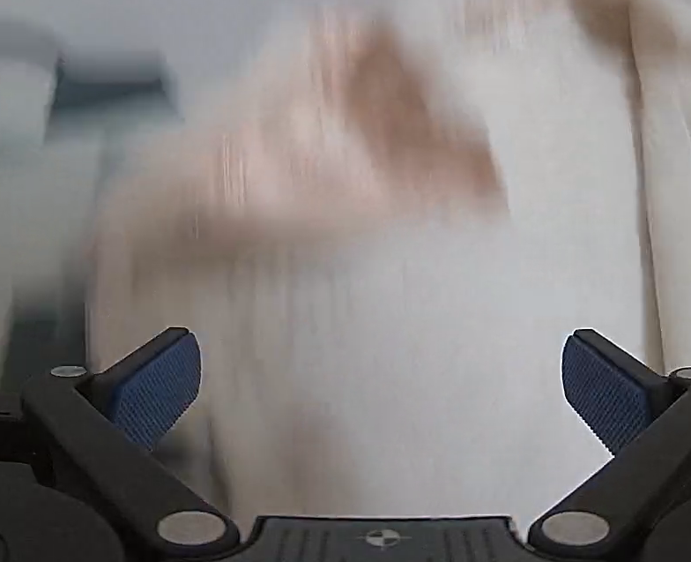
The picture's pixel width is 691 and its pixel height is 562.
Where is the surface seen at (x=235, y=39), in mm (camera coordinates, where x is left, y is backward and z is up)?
(92, -517, 196)

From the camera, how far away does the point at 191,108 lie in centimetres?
45.9

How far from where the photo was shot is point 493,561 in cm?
6.1

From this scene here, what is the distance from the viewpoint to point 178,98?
469mm

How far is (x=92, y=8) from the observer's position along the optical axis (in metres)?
0.470

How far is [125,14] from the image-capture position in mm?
480

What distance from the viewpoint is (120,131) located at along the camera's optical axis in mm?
438

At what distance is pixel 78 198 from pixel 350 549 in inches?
14.81

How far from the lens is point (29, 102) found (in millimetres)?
452

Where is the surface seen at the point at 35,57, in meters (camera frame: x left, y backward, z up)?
(0.257, -0.482, 0.175)

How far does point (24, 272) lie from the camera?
1.147ft

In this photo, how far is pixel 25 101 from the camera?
0.454m

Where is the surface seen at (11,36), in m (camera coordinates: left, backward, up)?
(0.275, -0.465, 0.189)
